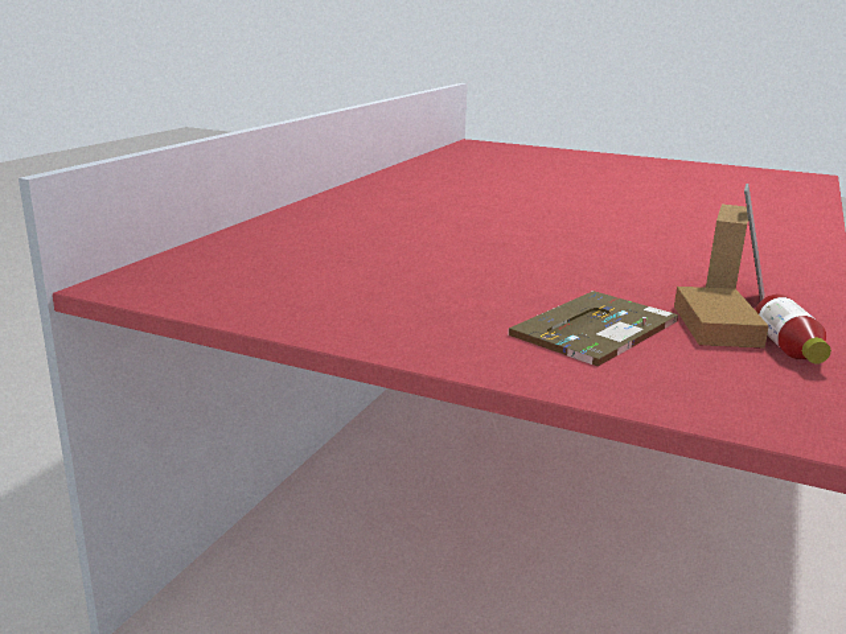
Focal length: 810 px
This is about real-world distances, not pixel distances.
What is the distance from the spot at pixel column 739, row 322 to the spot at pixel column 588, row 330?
197 millimeters

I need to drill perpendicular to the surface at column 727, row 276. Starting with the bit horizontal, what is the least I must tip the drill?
0 deg

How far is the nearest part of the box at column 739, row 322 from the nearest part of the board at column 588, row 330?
9 millimeters

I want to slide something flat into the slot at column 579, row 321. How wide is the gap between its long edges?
30 millimeters

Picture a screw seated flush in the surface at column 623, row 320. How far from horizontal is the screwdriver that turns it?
90 deg

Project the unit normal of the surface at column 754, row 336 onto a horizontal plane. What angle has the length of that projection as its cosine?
0 deg

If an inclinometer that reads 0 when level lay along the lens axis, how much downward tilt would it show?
22 deg

